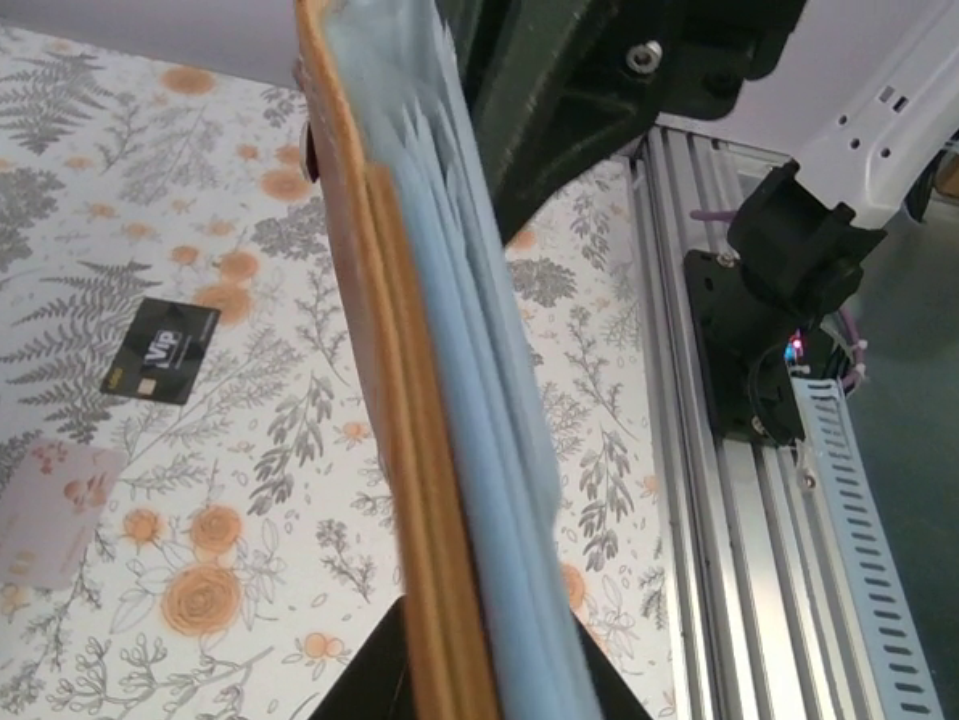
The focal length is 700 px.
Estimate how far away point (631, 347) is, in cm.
54.9
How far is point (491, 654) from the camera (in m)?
0.066
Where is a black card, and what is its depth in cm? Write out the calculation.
Location: (156, 363)
Edges: (125, 338), (199, 365)
Size in the image = √((199 - 125)² + (365 - 338)²) = 79 px
Actual size ≈ 5.3 cm
Depth = focal length × actual size / size in the image = 700 × 5.3 / 79 = 47.0 cm
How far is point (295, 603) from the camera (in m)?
0.376
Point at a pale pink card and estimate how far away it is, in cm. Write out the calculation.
Location: (32, 538)
Edges: (13, 581), (81, 445)
Size in the image = √((81 - 13)² + (581 - 445)²) = 152 px
Actual size ≈ 8.2 cm
Depth = focal length × actual size / size in the image = 700 × 8.2 / 152 = 37.8 cm
